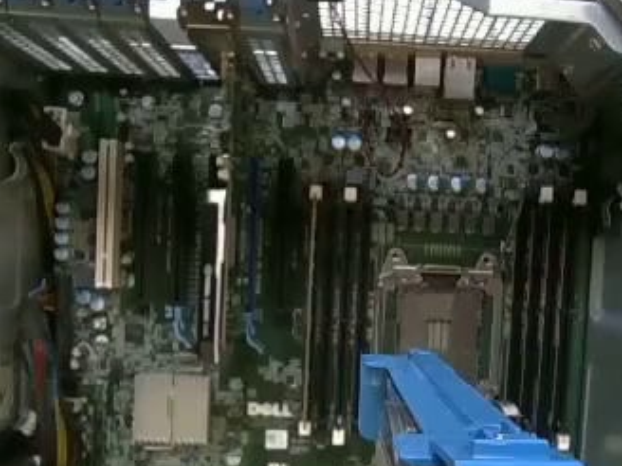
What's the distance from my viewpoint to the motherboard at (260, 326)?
~44.8cm
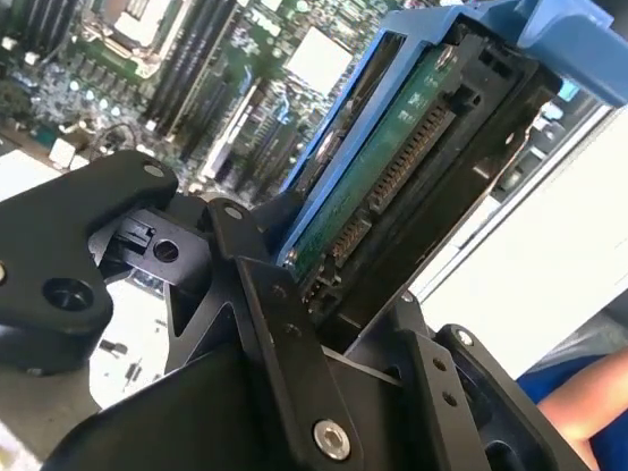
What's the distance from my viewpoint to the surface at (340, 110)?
~16.0cm
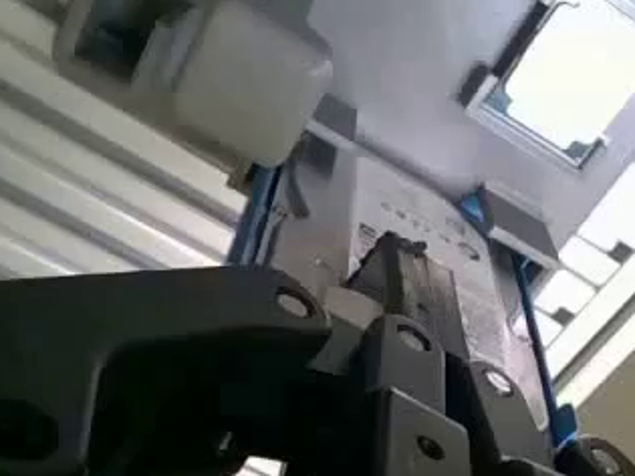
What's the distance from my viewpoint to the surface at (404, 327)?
~11.9cm
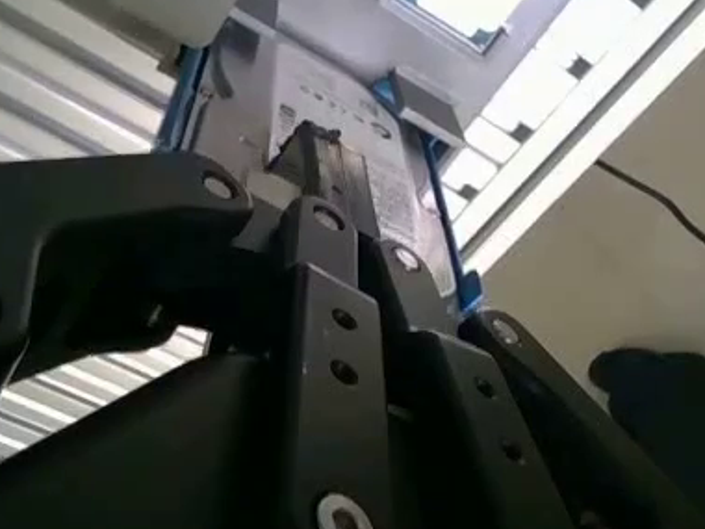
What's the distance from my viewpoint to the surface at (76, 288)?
~8.9cm
